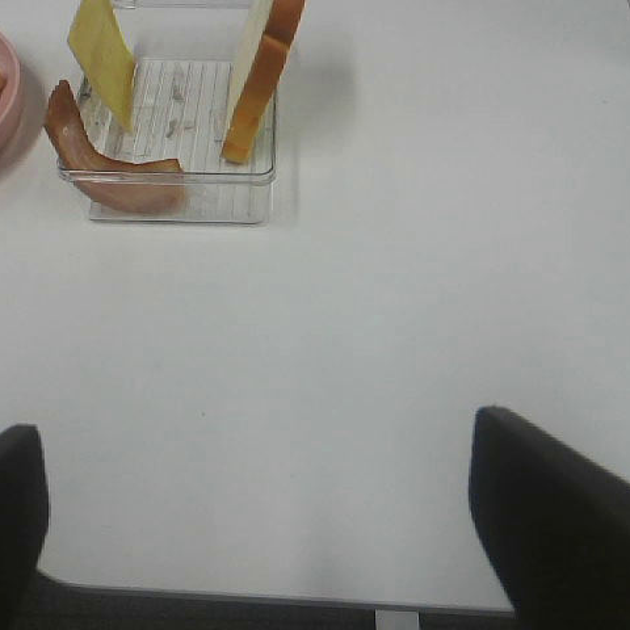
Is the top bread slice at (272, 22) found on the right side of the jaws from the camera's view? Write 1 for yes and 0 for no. 1
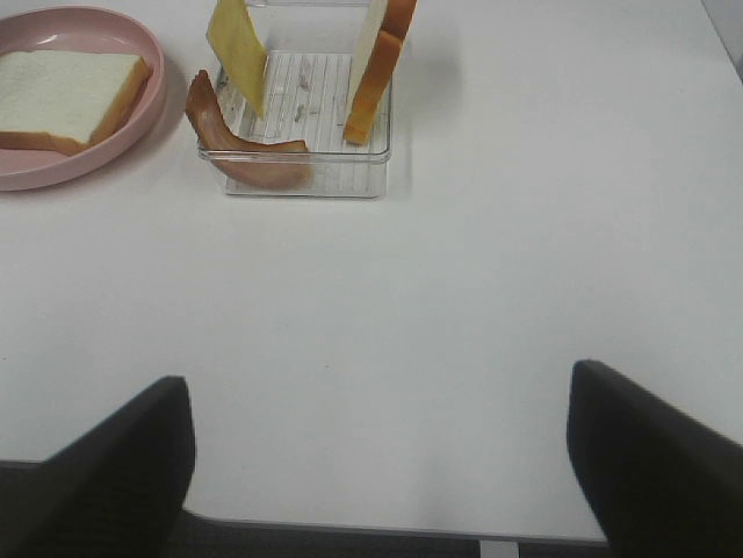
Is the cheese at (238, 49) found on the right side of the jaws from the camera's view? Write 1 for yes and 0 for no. 0
